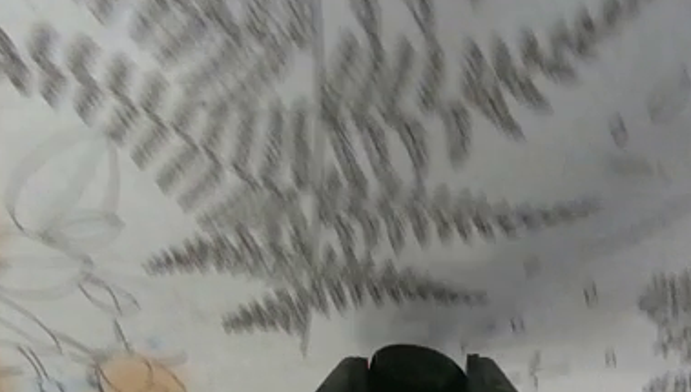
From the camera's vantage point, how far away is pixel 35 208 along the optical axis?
5.16 inches

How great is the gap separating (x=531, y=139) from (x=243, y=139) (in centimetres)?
4.5

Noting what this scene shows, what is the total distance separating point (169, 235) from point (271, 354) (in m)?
0.035

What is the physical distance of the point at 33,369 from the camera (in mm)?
155

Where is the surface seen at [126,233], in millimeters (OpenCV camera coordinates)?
(-36, 7, 135)

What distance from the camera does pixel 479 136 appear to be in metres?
0.123

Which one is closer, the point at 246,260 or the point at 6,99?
the point at 6,99

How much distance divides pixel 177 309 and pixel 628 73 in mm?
88

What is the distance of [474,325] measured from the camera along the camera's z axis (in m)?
0.151

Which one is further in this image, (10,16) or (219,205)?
(219,205)

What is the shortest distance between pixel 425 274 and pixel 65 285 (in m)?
0.063

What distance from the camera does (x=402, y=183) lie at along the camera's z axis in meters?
0.129

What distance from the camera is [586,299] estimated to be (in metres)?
0.147

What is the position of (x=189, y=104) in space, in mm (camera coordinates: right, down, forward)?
(-22, -13, 119)

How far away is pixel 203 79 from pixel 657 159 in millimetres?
73

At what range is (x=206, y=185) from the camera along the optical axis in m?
0.128

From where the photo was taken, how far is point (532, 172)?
128mm

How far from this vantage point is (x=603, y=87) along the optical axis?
11.8 cm

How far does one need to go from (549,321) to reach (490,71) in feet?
0.191

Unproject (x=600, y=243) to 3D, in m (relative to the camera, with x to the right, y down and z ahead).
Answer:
(0.046, 0.009, 0.138)
